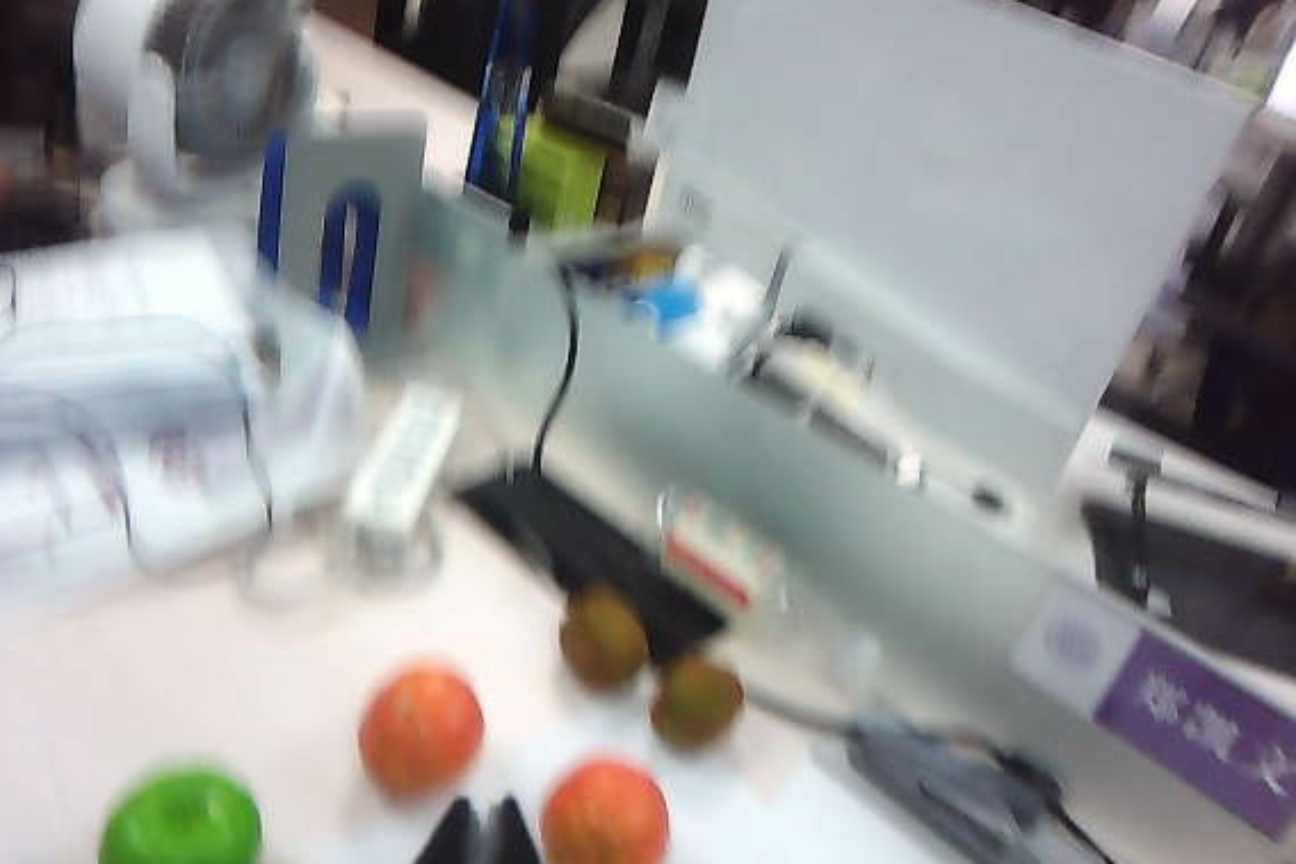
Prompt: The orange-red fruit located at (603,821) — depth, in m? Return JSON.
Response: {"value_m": 0.575}

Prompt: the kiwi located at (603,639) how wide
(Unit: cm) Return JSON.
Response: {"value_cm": 5.8}

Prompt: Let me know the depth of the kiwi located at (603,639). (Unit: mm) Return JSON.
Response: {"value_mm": 729}

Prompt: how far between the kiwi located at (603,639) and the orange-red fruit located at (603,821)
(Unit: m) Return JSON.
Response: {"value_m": 0.168}

